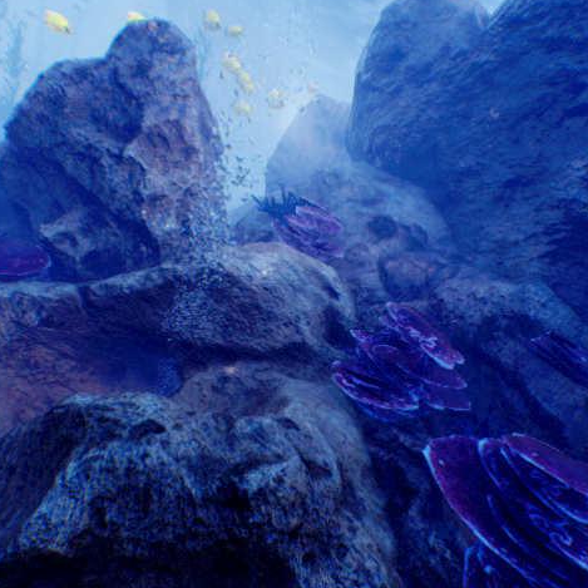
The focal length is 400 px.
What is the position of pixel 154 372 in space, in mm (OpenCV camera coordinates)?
(-1993, 1173, 5952)

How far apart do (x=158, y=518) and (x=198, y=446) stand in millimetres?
413

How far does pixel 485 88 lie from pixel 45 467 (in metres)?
7.32

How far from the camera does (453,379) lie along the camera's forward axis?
13.9ft

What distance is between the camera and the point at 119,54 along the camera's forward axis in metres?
5.58

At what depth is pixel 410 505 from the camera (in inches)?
126

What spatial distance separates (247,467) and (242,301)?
2262 mm

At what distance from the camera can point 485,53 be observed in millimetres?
6297

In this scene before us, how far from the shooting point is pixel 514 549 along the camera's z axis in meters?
2.59

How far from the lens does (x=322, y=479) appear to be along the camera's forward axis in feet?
8.26

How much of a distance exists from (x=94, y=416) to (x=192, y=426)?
1.88 feet

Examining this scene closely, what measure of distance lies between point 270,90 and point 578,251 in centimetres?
1145

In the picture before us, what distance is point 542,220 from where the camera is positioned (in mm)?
5080

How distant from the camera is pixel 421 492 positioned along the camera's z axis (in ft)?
10.8

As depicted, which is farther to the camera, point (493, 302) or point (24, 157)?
point (24, 157)

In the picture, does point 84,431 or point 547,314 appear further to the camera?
point 547,314

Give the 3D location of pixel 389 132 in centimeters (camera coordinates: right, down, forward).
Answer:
(188, -309, 790)

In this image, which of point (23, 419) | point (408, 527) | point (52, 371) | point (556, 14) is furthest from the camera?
point (556, 14)

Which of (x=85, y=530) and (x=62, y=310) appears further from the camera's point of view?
(x=62, y=310)

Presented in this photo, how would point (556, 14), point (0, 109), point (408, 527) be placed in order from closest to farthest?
point (408, 527) → point (556, 14) → point (0, 109)

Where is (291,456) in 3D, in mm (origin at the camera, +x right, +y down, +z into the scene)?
(-9, 1010, 2405)

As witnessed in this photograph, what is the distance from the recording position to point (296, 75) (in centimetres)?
5365

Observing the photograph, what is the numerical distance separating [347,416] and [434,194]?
5.31 m
